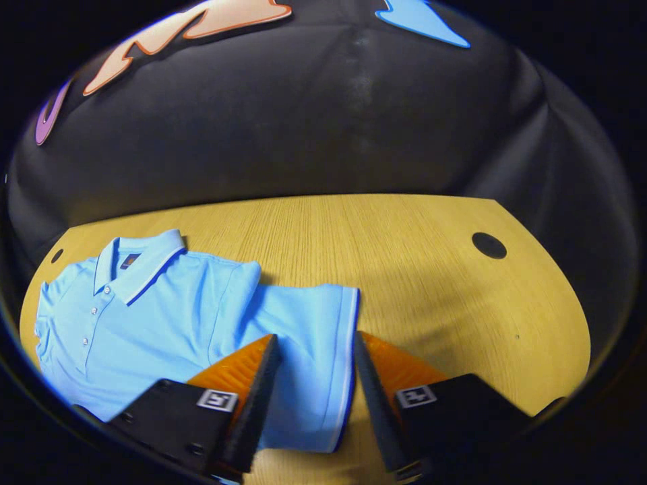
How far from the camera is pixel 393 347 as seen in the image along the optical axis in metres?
0.115

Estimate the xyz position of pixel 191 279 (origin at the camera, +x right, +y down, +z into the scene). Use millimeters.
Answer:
(-134, 43, 187)

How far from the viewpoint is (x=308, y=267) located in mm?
207

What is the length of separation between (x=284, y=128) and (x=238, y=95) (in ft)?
0.277

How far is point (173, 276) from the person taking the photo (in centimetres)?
19.0

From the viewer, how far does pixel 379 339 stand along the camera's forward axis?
12.7 cm

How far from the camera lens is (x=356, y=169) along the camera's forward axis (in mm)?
298

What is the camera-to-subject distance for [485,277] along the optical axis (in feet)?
0.609

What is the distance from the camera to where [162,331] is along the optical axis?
0.429ft

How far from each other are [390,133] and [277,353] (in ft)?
1.030

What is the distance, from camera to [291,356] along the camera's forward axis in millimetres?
133

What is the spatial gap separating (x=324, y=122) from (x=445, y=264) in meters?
0.242

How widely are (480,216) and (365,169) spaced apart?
207 millimetres

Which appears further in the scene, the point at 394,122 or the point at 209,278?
the point at 394,122

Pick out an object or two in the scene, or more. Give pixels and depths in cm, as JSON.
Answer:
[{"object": "wooden worktop", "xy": [424, 269], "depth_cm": 20.0}, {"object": "light blue polo shirt", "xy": [154, 316], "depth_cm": 14.3}, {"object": "collar", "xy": [144, 263], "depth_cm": 19.5}]

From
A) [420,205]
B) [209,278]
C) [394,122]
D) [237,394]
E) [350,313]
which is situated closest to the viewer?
[237,394]

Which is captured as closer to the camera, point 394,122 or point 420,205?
point 394,122

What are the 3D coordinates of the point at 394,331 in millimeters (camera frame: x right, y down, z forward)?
(57, 79, 150)
